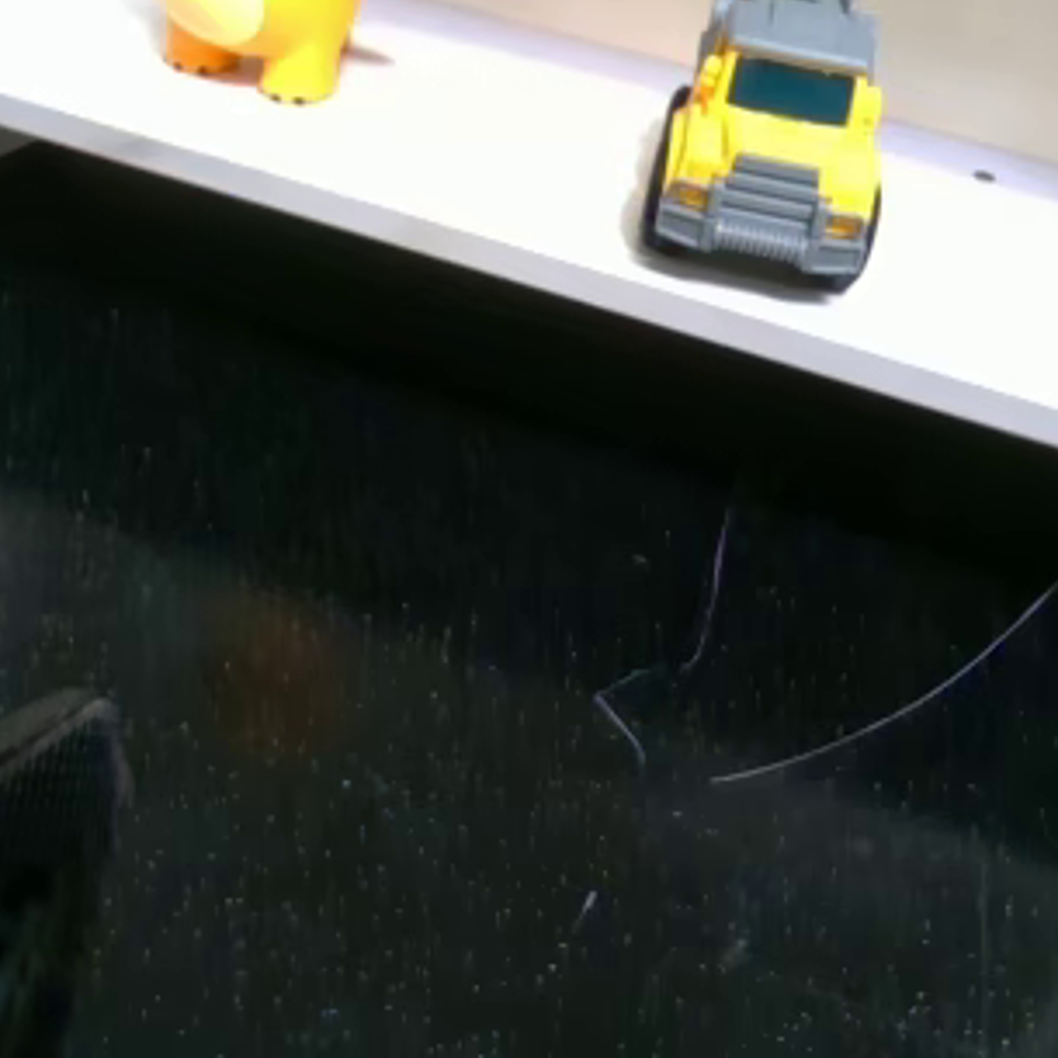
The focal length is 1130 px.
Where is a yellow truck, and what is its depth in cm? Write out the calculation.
Position in the image: (768, 157)
Endpoints: (674, 98), (875, 141)
Size in the image = √((875 − 674)² + (141 − 98)²) = 206 px
Real size ≈ 5.7 cm
Depth = focal length × real size / size in the image = 1130 × 5.7 / 206 = 31.3 cm
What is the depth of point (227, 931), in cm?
23.6
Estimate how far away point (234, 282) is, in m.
0.45
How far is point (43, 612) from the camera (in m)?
0.30
